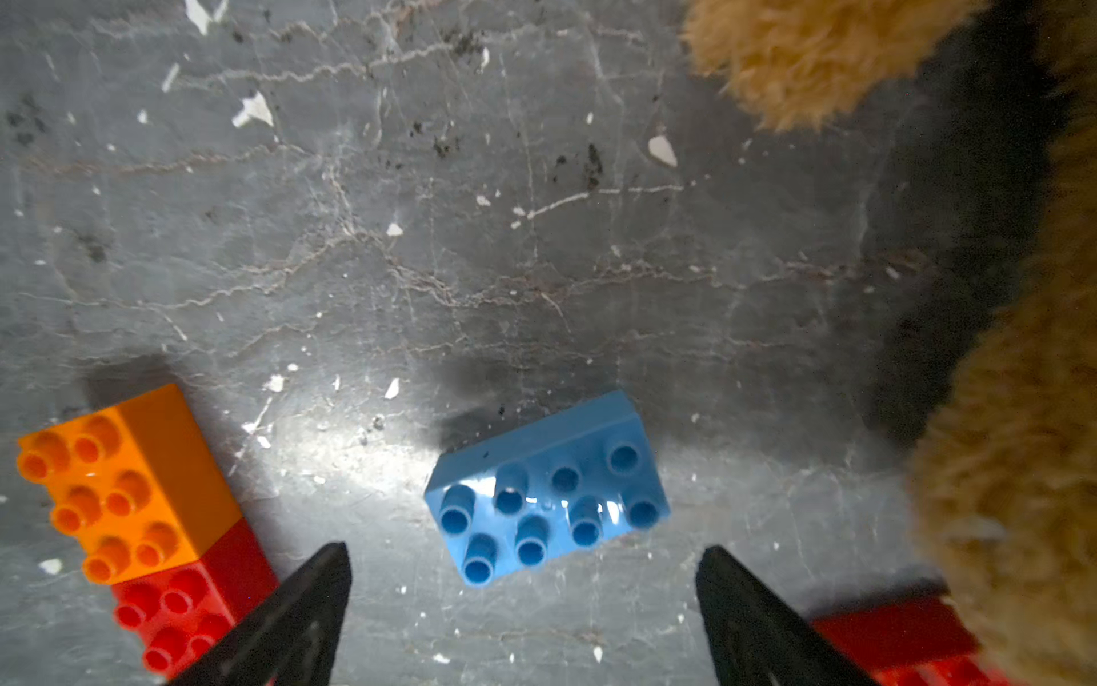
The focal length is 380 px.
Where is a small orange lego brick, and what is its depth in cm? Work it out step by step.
Location: (127, 473)
Edge pixels: (91, 414), (168, 568)
Apparent span = sqrt((168 - 91)^2 + (568 - 414)^2) = 172 px
Actual span: about 4.6 cm
Depth = focal length * actual span / apparent span = 380 * 4.6 / 172 = 10.2 cm
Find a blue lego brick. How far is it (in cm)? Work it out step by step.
Location: (557, 484)
Edge pixels: (441, 531), (652, 452)
Apparent span = sqrt((652 - 441)^2 + (531 - 452)^2) = 225 px
Actual span: about 6.0 cm
Depth = focal length * actual span / apparent span = 380 * 6.0 / 225 = 10.1 cm
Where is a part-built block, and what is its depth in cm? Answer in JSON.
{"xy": [180, 606], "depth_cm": 11.9}
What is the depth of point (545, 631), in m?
0.141
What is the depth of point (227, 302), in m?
0.115
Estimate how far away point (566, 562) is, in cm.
13.4
